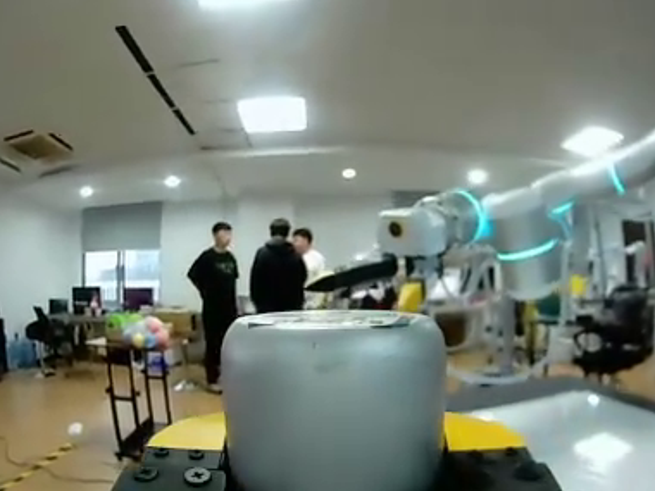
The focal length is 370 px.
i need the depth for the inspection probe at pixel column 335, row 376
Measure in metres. 0.067 m.
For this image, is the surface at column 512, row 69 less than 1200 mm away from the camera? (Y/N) N
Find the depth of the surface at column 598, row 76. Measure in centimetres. The camera is 223.8 cm from the surface at column 598, row 76.
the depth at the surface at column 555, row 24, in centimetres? The depth is 177.4 cm.
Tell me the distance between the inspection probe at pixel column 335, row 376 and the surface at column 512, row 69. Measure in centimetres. My estimate is 311.6 cm.
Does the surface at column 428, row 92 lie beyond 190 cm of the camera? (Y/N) Y
